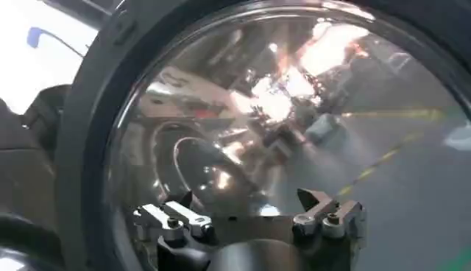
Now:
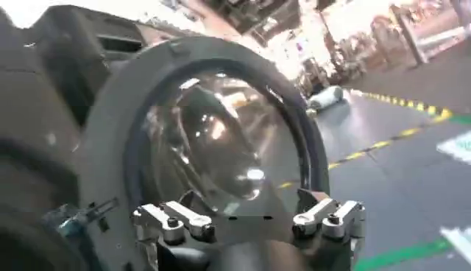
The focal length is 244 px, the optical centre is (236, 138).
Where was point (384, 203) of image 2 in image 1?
[411, 213]
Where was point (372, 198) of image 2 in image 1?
[397, 211]
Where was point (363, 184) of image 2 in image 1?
[383, 199]
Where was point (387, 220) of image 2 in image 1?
[421, 230]
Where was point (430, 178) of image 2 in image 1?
[449, 176]
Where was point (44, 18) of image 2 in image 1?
[38, 99]
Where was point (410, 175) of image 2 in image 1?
[427, 178]
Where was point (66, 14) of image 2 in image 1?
[58, 91]
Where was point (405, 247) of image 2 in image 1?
[453, 255]
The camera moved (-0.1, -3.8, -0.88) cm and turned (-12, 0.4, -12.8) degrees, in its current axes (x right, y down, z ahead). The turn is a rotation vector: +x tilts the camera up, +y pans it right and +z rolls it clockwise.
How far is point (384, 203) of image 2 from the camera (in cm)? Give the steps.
In image 1: (411, 213)
Lens distortion: small
With the camera's turn undone = (411, 213) rotated by (12, -0.4, 12.8) degrees = (385, 194)
Parallax in y = 194 - 203 = -9 px, too small to triangulate
Depth ≈ 106.3 cm
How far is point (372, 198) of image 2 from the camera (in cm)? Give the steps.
In image 1: (397, 211)
Lens distortion: small
With the camera's turn undone = (397, 211) rotated by (12, -0.4, 12.8) degrees = (373, 189)
Parallax in y = 189 - 198 = -9 px, too small to triangulate
Depth ≈ 114.4 cm
